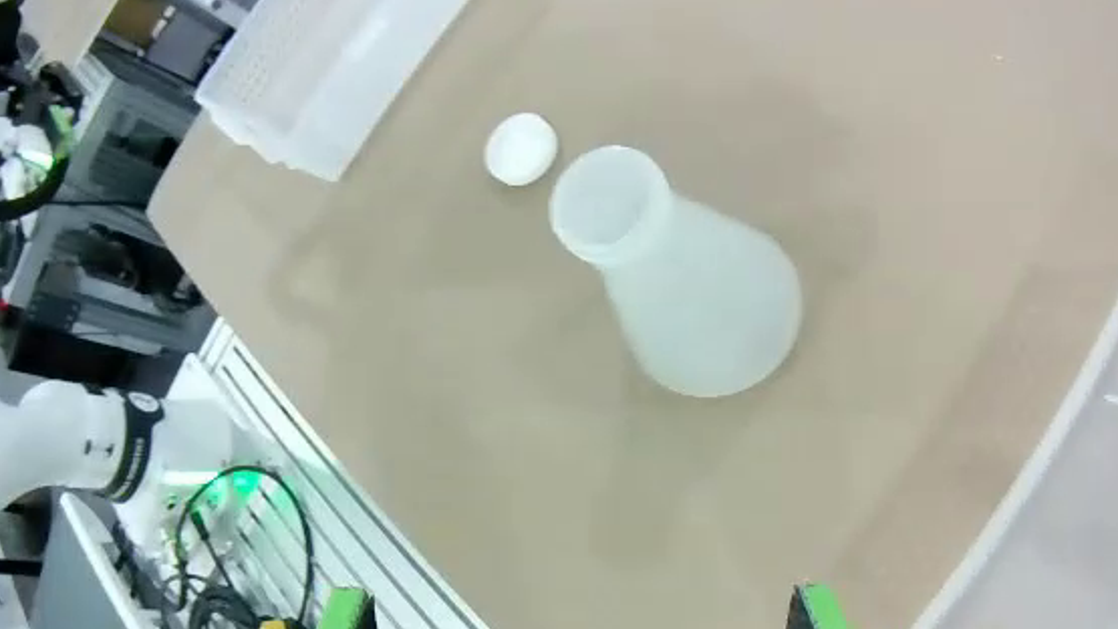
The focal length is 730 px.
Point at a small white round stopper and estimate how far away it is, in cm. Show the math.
Pixel: (518, 146)
Edges: (494, 177), (548, 123)
Apparent size = sqrt((548 - 494)^2 + (177 - 123)^2) = 76 px
Real size: about 5.5 cm
Depth = focal length * real size / apparent size = 730 * 5.5 / 76 = 52.8 cm
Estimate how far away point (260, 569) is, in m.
0.76
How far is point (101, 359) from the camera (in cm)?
207.4
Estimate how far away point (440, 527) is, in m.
0.49
